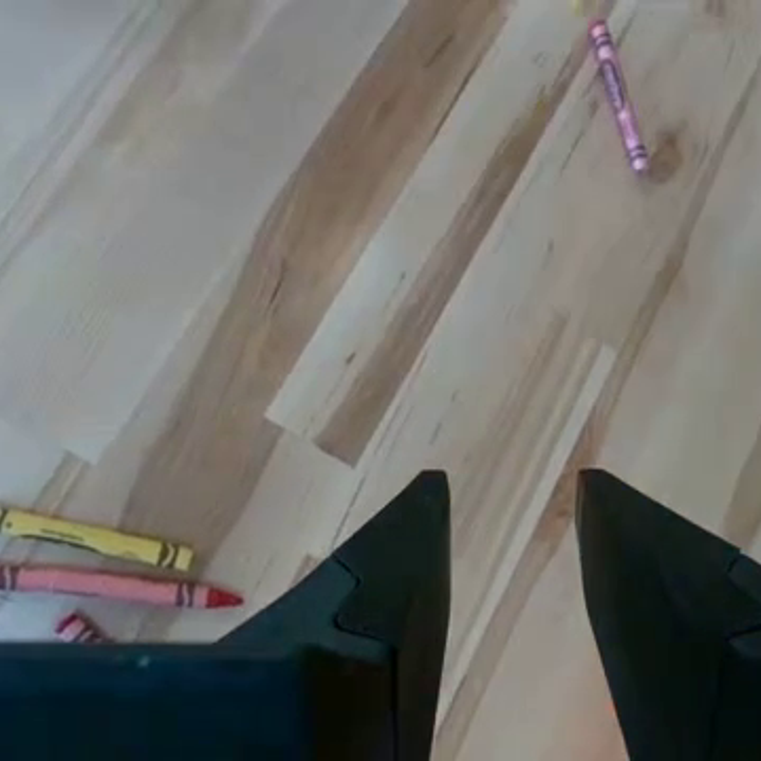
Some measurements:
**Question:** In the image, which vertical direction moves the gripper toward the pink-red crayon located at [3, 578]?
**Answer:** Down

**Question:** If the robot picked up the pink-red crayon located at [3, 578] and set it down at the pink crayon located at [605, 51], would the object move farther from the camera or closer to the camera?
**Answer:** Farther

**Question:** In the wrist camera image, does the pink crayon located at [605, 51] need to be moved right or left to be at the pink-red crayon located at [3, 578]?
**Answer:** Left

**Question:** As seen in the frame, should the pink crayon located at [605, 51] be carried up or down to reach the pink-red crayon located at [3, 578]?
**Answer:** Down

